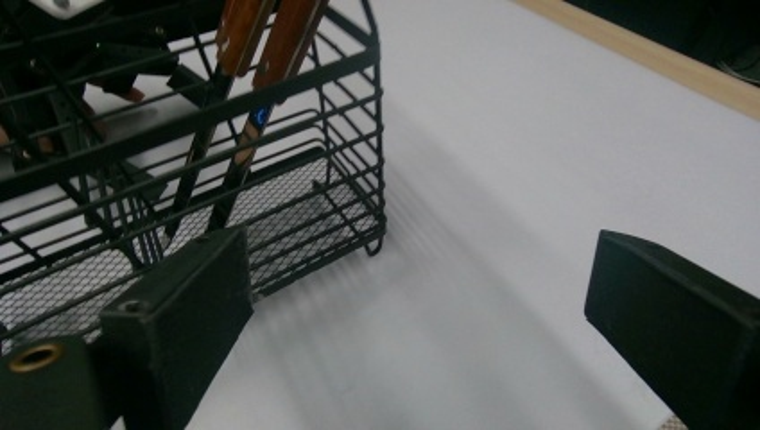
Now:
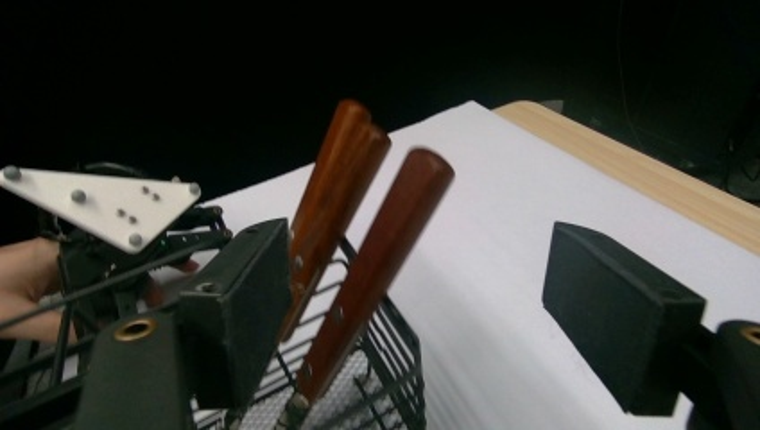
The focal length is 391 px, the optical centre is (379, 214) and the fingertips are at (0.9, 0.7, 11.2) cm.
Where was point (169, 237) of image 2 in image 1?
[104, 43]
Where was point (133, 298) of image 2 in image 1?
[71, 107]
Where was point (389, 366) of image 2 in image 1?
[349, 164]
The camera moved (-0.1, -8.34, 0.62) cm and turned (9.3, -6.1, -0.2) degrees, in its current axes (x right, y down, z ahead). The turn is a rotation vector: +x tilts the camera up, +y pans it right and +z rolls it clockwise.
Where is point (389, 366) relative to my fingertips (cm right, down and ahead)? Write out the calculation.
Same point in image 1: (349, 164)
Lens distortion: small
Corrected for the turn = (349, 164) rotated by (-9.3, 6.1, 0.2) degrees = (391, 228)
Disparity in y = 228 - 366 = -138 px
Pixels from centre = 228 - 214 = 14 px
Depth = (focal length * move down - pixels from centre * move ahead) / disparity = (391 * (-8.34) - 14 * 0.62) / (-138) = (-3260.94 - 8.68) / (-138) = -3269.62 / (-138) = 23.7 cm
Right of the camera = (x - centre x) * depth / focal length = (389 - 379) * 23.7 / 391 = 0.6 cm
Down from the camera = (y - centre y) * depth / focal length = (366 - 214) * 23.7 / 391 = 9.2 cm
Offset = (right, down, depth) - fingertips = (0.6, 9.2, 23.7) - (0.9, 0.7, 11.2) = (-0.3, 8.5, 12.5) cm
If I closed now, would that point be between the fingertips? no
